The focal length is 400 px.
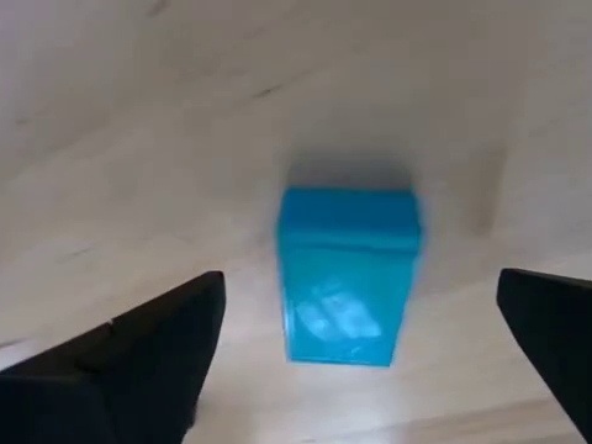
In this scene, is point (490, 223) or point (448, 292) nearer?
point (490, 223)

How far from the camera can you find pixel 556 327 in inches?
3.18

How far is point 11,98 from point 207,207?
4.8cm

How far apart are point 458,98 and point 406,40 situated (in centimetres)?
1.7

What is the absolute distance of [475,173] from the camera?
0.093 metres

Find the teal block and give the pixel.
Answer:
(347,274)

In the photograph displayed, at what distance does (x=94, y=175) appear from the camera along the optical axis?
0.105 meters

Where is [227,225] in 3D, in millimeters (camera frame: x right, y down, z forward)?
(-19, 1, 113)

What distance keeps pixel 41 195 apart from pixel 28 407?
0.079m

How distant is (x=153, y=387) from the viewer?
0.240ft

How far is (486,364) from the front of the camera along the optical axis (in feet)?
0.502

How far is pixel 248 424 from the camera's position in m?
0.212

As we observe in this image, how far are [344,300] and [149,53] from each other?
0.227ft

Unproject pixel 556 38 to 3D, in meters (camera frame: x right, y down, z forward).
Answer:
(0.049, -0.035, 0.071)

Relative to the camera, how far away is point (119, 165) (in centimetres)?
10.2

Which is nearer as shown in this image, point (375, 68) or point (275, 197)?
point (375, 68)

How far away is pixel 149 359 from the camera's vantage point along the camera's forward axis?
0.235ft
